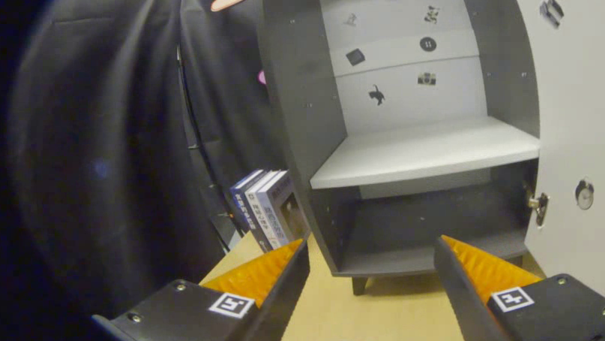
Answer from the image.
Q: Which one is more distant from the lens: the point at column 379, row 13 or the cabinet seen at column 295, row 55?
A: The point at column 379, row 13
Q: Which is further into the scene, the point at column 409, row 206 or the point at column 555, row 24?
A: The point at column 409, row 206
Q: Check if the point at column 363, row 67 is closer to camera than the point at column 342, row 168.
A: No
Q: Camera-wise, the point at column 421, row 265 or the point at column 435, row 189, which is closer?
A: The point at column 421, row 265
